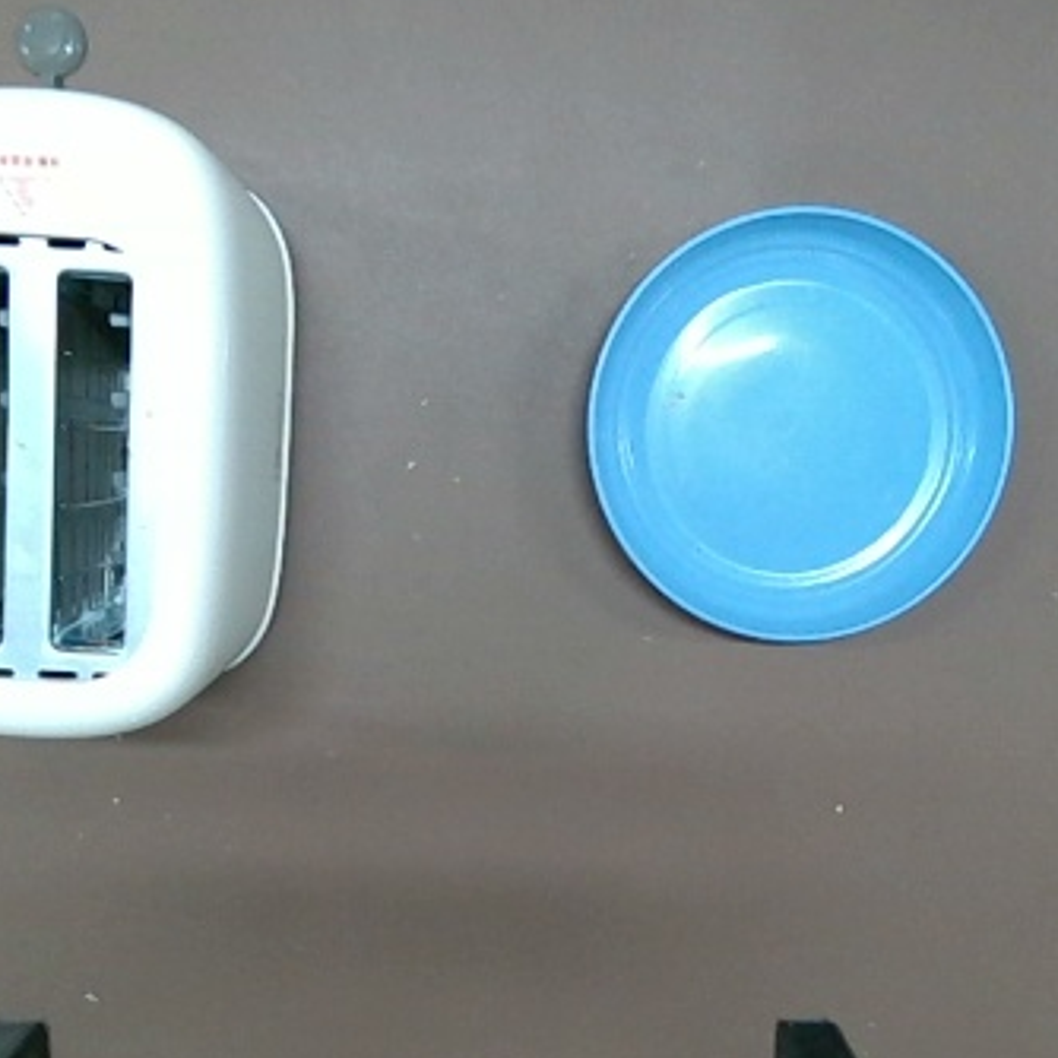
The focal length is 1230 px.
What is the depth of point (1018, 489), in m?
0.59
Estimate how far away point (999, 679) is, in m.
0.60
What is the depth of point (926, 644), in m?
0.60
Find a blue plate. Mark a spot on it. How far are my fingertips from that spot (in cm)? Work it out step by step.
Where the fingertips would meet: pixel (418, 1047), depth: about 16.4 cm
Blue plate: pixel (806, 381), depth: about 57.5 cm
Ahead = object depth - fingertip depth = 57.5 - 16.4 = 41.1 cm
Right of the fingertips: about 15.6 cm
Down from the fingertips: about -15.7 cm
Distance = sqrt(ahead^2 + right^2 + down^2) = sqrt(41.1^2 + 15.6^2 + (-15.7)^2) = 46.7 cm
